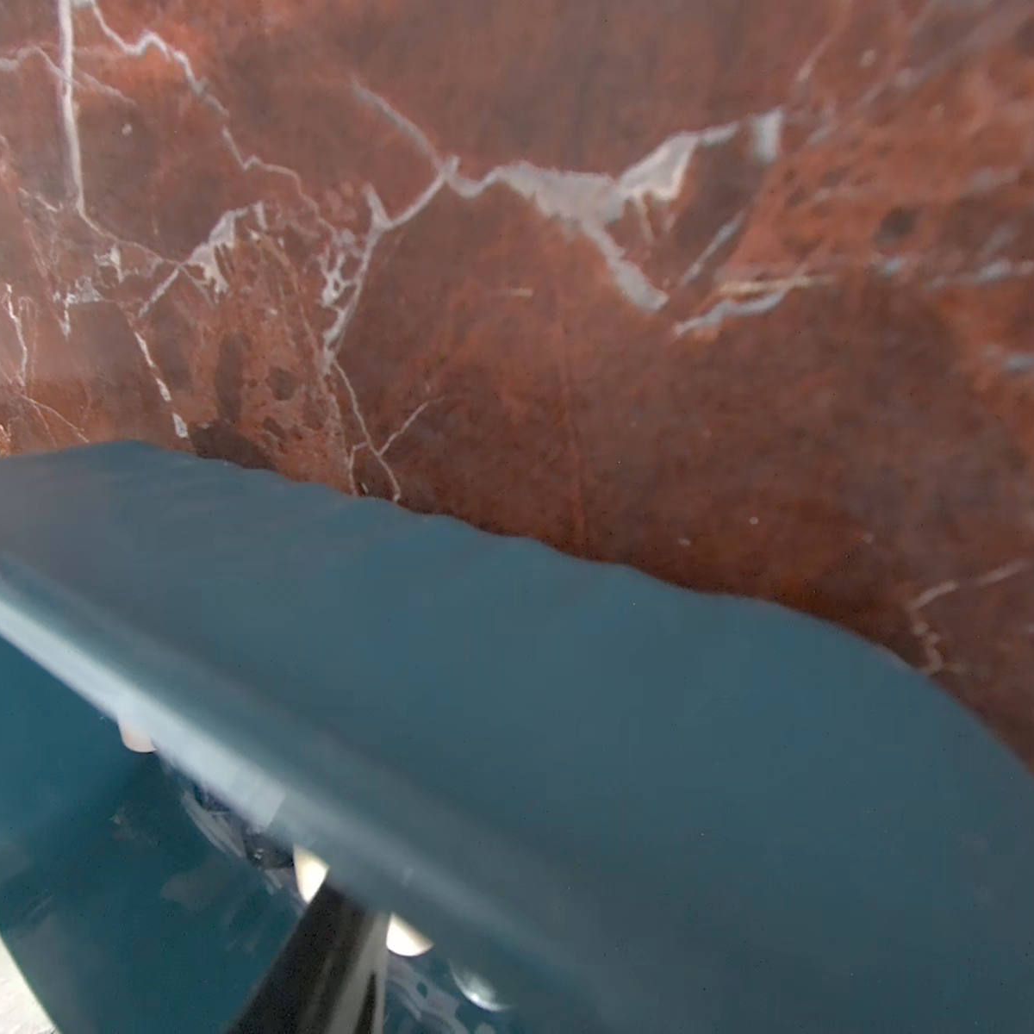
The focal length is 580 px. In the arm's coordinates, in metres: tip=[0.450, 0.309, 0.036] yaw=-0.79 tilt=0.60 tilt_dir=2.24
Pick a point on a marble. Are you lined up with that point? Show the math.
Marble: at (827, 307)
Going straight down, the gripper lands at: (550, 750)
Offset right in the image ≈ 0.031 m
Offset up in the image ≈ 0.079 m
Image right, in the arm's axes = (cos(yaw), sin(yaw)) = (cos(-0.79), sin(-0.79)) = (0.704, -0.710)
Image up, in the arm's axes = (-sin(yaw), cos(yaw)) = (0.710, 0.704)
Move = offset right * image right + offset up * image up = 0.031 * (0.704, -0.710) + 0.079 * (0.710, 0.704) = (0.078, 0.034) m
Goal = tip + move = (0.450, 0.309) + (0.078, 0.034) = (0.528, 0.343) m
Length of the move = sqrt(0.078^2 + 0.034^2) = 0.085 m
Lined up (within 0.02 m)? 0.085 >= 0.02, so no
